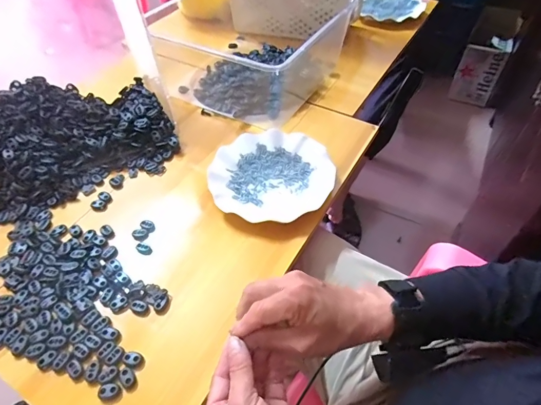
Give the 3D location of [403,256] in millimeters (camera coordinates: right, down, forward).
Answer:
(394, 159, 1064)

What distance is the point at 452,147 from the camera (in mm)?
1377

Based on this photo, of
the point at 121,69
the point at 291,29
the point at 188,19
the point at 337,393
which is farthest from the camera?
the point at 188,19

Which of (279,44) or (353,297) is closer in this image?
(353,297)

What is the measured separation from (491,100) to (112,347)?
1625mm

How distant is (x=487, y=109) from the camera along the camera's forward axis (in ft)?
4.614

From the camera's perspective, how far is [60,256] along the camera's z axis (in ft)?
1.536

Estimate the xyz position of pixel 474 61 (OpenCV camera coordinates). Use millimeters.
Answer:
(796, -552, 1404)

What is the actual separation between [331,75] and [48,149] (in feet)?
1.783

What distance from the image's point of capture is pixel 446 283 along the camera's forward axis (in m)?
0.389

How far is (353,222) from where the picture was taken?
3.528 feet

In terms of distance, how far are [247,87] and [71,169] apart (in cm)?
33.2

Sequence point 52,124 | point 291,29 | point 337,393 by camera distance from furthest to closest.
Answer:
point 291,29
point 52,124
point 337,393

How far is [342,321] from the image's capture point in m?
0.333

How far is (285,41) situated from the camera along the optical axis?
873 mm

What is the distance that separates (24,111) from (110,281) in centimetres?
33.8

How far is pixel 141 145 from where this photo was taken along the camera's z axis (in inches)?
23.22

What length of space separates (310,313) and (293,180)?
262 mm

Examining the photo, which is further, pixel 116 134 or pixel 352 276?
pixel 116 134

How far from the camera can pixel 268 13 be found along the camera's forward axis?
2.699 feet

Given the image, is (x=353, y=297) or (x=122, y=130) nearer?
(x=353, y=297)

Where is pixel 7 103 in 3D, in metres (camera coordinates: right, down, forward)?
(-0.420, -0.159, 0.576)

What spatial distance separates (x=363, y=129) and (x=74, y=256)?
49.7cm
